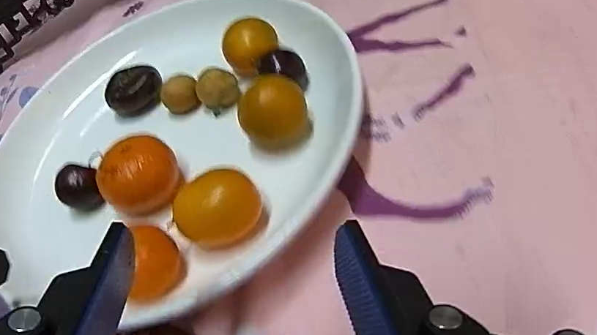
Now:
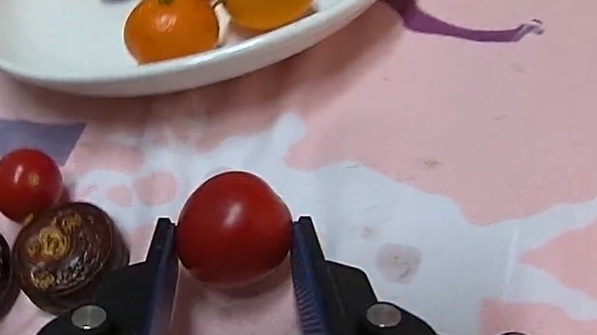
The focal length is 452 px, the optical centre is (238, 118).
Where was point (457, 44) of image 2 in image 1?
[403, 227]
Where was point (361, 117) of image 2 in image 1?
[309, 325]
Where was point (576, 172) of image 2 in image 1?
out of view
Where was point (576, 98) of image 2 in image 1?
[519, 273]
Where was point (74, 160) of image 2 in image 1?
out of view
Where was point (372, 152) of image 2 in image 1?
out of view
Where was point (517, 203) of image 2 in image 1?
out of view
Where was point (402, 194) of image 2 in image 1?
out of view
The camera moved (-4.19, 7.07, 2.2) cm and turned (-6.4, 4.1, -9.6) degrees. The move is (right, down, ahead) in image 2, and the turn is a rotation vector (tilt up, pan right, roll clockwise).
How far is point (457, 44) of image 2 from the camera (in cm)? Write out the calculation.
Match in image 1: (403, 227)
Lens distortion: too large to triangulate
Depth by eye ≈ 17.6 cm
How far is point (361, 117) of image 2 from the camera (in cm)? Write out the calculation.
Match in image 1: (309, 325)
Lens distortion: too large to triangulate
Depth by eye ≈ 16.3 cm
